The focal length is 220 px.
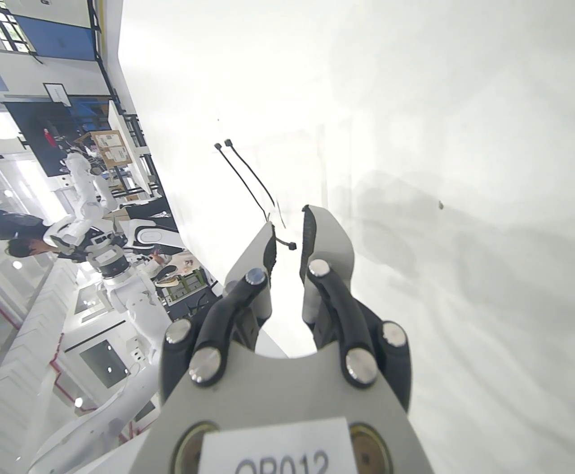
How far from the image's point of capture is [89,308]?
16.808 feet

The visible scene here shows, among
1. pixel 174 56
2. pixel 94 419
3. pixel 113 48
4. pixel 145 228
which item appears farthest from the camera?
pixel 113 48

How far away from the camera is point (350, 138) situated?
0.123 m

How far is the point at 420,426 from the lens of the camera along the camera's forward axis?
15.9 cm

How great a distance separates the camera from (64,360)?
447.1 centimetres

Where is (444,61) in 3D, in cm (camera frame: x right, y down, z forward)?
(6.1, -6.6, 8.1)

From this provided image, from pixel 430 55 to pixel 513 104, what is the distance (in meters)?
0.037

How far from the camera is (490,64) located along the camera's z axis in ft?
0.237

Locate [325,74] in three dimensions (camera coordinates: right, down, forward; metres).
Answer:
(0.021, -0.091, 0.122)

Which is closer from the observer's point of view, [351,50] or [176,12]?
[351,50]

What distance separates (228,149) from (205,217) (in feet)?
0.711

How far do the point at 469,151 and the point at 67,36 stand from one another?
18.311 ft

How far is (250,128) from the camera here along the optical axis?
0.198m

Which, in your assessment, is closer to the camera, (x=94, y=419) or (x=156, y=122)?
(x=156, y=122)

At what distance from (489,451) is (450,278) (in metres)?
0.118

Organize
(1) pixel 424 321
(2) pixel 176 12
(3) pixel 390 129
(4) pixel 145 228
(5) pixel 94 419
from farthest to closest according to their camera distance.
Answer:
(4) pixel 145 228 > (5) pixel 94 419 > (2) pixel 176 12 > (1) pixel 424 321 > (3) pixel 390 129

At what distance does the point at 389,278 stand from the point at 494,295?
0.050 metres

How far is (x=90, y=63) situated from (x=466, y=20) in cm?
627.0

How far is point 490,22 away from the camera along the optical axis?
69mm

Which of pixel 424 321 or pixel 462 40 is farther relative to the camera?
pixel 424 321

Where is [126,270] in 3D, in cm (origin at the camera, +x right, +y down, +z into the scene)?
(-45.7, 12.6, 55.1)

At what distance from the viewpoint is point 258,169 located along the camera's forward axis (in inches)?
8.33

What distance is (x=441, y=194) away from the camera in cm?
9.6
